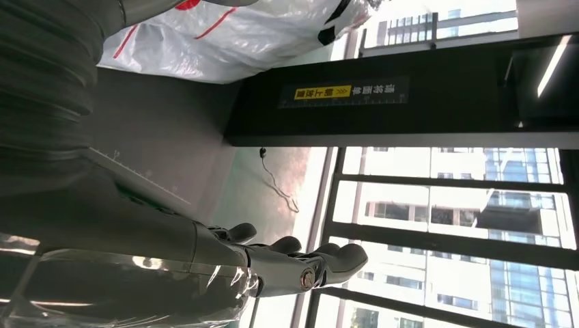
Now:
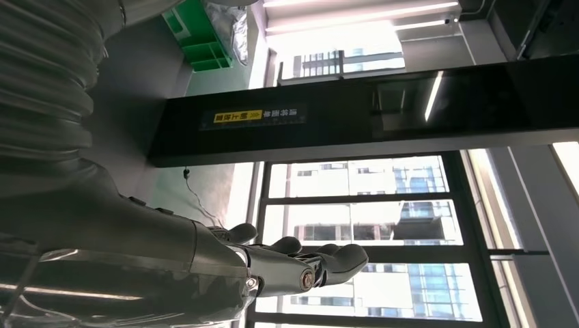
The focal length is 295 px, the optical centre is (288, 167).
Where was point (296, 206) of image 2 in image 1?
[370, 184]
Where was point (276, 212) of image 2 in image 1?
[349, 187]
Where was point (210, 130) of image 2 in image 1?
[289, 109]
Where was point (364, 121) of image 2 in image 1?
[489, 103]
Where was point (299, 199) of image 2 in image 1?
[373, 177]
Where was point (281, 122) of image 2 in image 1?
[374, 101]
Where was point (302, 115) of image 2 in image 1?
[401, 92]
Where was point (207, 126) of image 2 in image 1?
[287, 104]
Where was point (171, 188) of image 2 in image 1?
[247, 167]
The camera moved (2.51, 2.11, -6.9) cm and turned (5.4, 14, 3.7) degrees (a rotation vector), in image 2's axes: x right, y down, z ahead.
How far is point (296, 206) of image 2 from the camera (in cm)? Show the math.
Same point in image 1: (370, 184)
Lens distortion: small
Corrected for the turn = (370, 184) rotated by (-5.4, -14, -3.7) degrees = (298, 208)
Shift in x = 298 − 296 = 2 px, too small to triangulate
Depth by eye ≈ 366.1 cm
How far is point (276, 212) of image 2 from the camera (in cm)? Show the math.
Same point in image 1: (349, 187)
Lens distortion: small
Corrected for the turn = (349, 187) rotated by (-5.4, -14, -3.7) degrees = (278, 213)
Shift in x = 278 − 276 = 2 px, too small to triangulate
Depth by eye ≈ 367.0 cm
